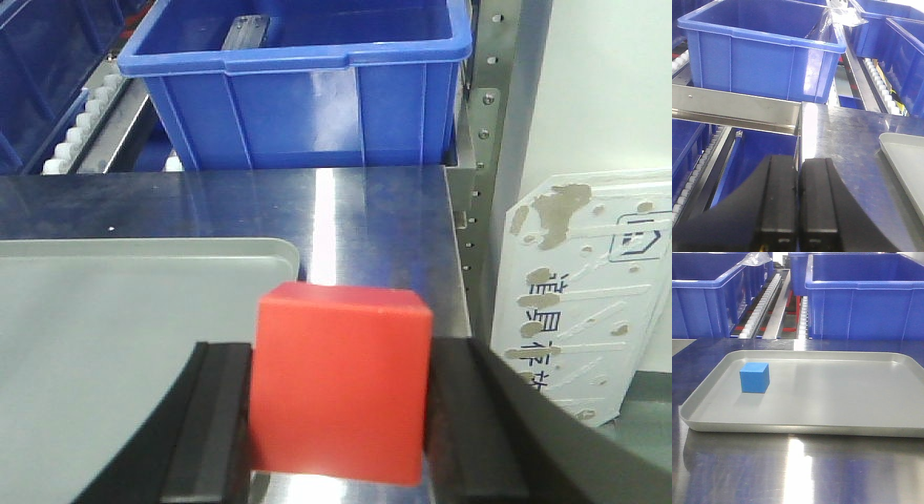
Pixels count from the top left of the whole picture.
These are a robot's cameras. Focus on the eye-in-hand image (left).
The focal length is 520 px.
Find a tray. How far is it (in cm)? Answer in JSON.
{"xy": [105, 348], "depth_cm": 40.7}
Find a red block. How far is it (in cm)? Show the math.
Location: (341, 380)
Endpoints: (332, 475), (346, 287)
Span in pixels = √((346 - 332)² + (475 - 287)²) = 189 px
True span ≈ 3.6 cm
Depth = focal length · true span / span in pixels = 520 · 3.6 / 189 = 9.9 cm
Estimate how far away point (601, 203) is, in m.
0.83
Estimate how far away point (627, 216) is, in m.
0.85
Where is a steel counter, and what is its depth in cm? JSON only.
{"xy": [356, 221], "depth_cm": 51.6}
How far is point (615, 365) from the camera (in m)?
1.06
